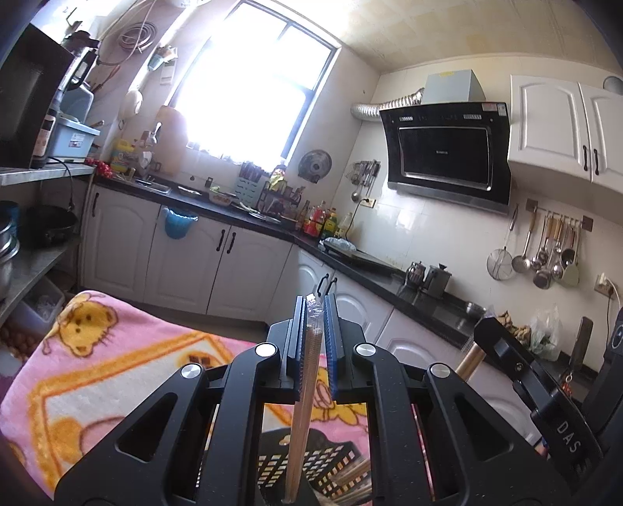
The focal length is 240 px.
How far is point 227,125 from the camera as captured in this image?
5.385 feet

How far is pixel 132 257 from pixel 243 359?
132.7 centimetres

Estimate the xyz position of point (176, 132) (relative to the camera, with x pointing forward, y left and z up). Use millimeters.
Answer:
(1364, 953, 823)

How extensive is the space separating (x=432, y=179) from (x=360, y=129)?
115.0 cm

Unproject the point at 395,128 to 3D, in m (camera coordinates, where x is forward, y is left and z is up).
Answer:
(1.379, -0.560, 0.794)

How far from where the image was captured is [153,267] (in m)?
1.10

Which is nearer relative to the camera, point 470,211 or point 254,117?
point 470,211

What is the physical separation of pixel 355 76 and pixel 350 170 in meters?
1.05

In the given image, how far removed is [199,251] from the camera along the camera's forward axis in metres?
1.21

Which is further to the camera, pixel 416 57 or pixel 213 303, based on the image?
pixel 416 57

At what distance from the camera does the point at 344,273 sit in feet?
3.52

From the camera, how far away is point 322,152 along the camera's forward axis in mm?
1983

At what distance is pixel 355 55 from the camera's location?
1.88 m

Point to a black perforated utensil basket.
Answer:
[312, 467]

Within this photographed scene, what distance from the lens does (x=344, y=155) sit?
2126 mm

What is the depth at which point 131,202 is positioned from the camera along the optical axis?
0.94 metres

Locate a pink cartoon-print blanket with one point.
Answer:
(97,370)

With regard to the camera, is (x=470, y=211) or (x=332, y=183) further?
(x=332, y=183)

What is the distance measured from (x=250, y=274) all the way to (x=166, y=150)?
1.06 metres
